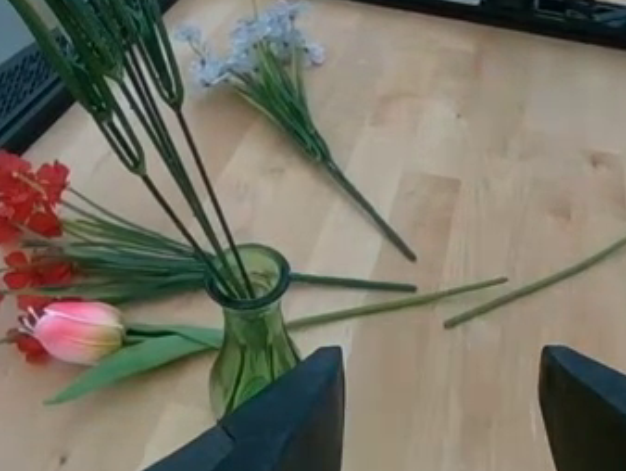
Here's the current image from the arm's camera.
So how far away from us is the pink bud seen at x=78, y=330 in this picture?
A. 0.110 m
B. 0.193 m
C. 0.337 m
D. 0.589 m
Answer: C
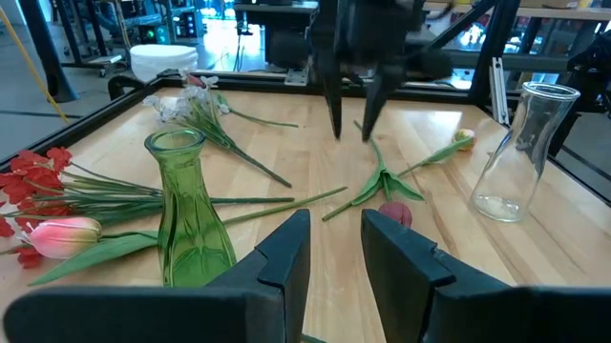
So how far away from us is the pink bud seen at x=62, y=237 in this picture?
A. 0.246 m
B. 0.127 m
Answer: A
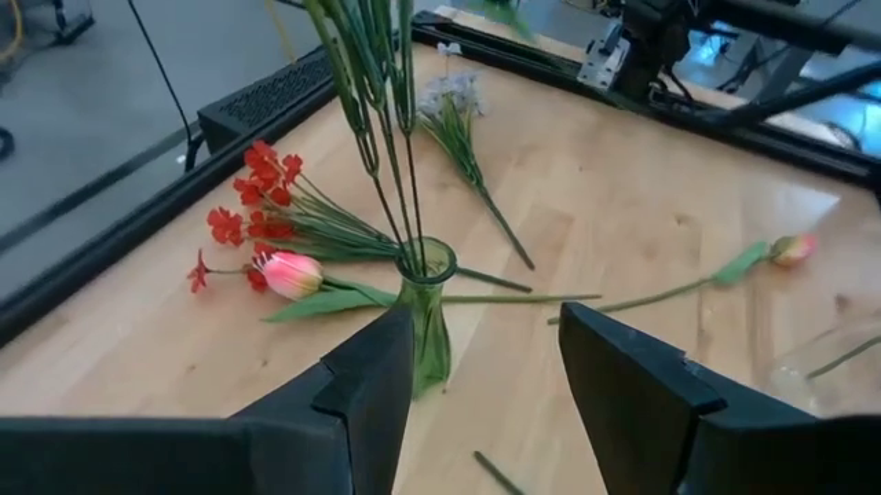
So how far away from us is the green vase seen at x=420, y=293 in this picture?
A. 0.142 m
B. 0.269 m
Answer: B
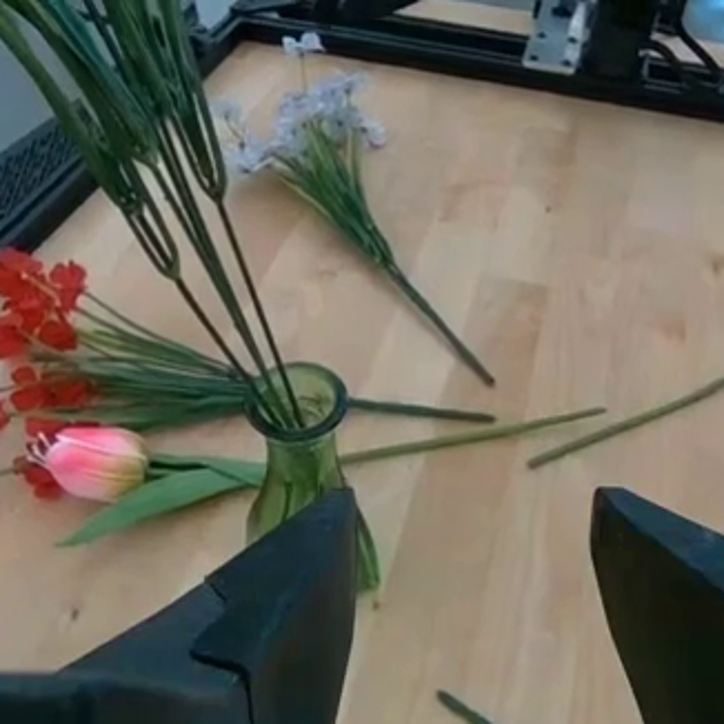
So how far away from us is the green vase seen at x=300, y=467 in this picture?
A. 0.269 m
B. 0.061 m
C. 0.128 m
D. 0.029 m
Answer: A
